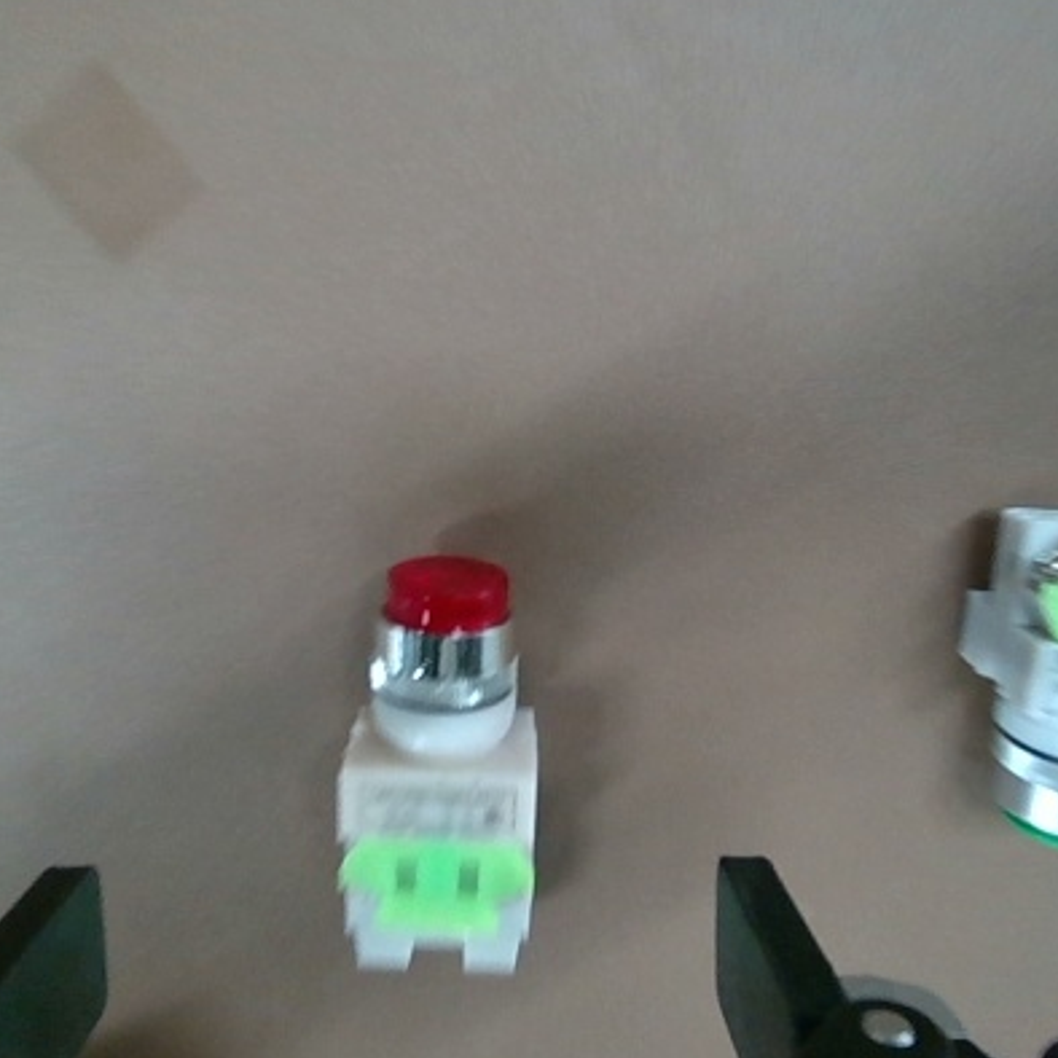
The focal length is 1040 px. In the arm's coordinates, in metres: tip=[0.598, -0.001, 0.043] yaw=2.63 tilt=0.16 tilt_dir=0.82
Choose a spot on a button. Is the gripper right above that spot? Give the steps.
Button: at (444, 761)
Going straight down, the gripper lands at: (430, 791)
Error right in the image ~ 0.003 m
Error up in the image ~ 0.005 m
Image right, in the arm's axes = (cos(yaw), sin(yaw)) = (cos(2.63), sin(2.63)) = (-0.872, 0.490)
Image up, in the arm's axes = (-sin(yaw), cos(yaw)) = (-0.490, -0.872)
Move = error right * image right + error up * image up = 0.003 * (-0.872, 0.490) + 0.005 * (-0.490, -0.872) = (-0.005, -0.003) m
Goal = tip + move = (0.598, -0.001) + (-0.005, -0.003) = (0.593, -0.004) m
Distance to move = sqrt((-0.005)**2 + (-0.003)**2) = 0.006 m
Lined up (within 0.02 m)? 0.006 < 0.02, so yes
